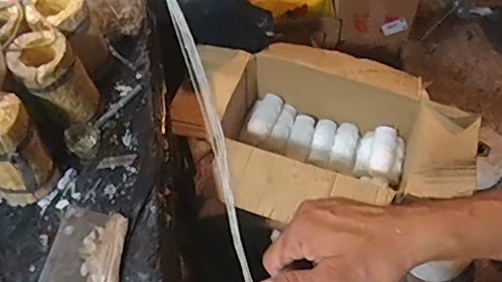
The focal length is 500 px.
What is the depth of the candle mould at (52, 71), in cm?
78.9
